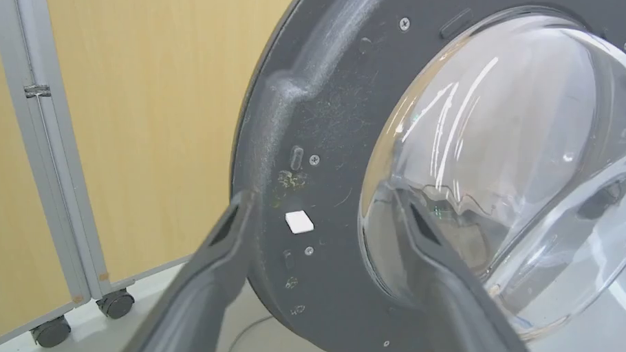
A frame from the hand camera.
What distance separates the point at (526, 148) from the camera? [cm]
Answer: 24.6
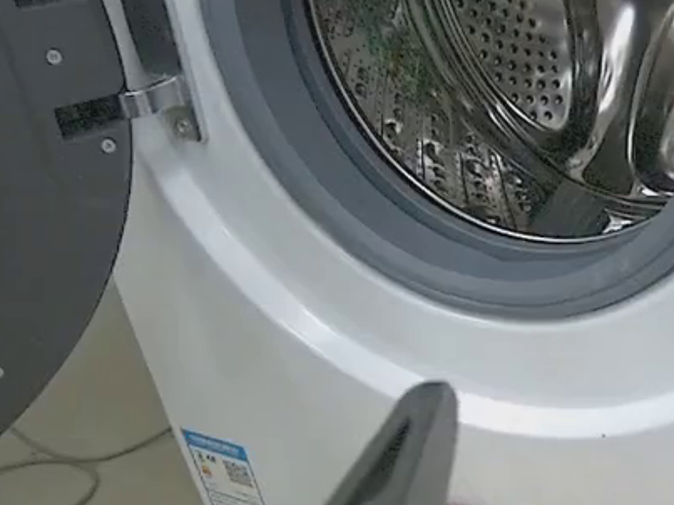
What distance separates the door @ (42, 234) from the camera? [cm]
Answer: 55.6
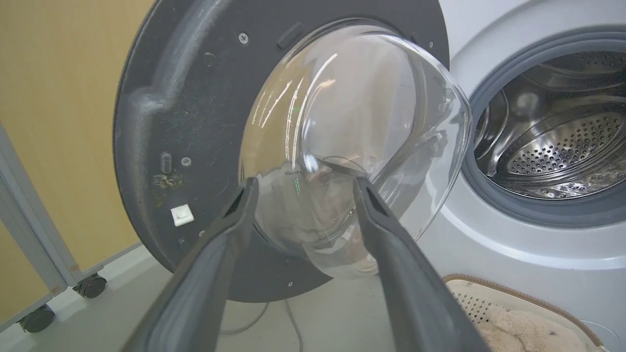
What distance separates the point at (65, 246) from the camera? [cm]
Answer: 54.5
